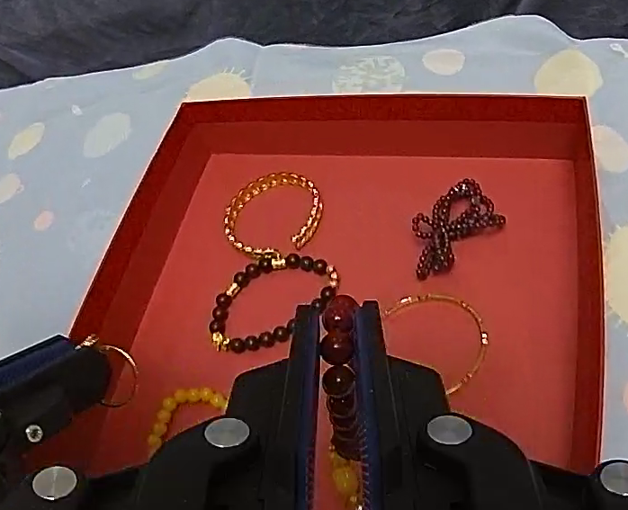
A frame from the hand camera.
- the red box located at (593,302) observed depth: 214 millimetres
- camera-to-spot at pixel (56,455) distance: 248 millimetres
- distant one of the spot at pixel (471,170), the spot at pixel (46,86): the spot at pixel (46,86)
- range to the spot at pixel (615,318): 240 millimetres
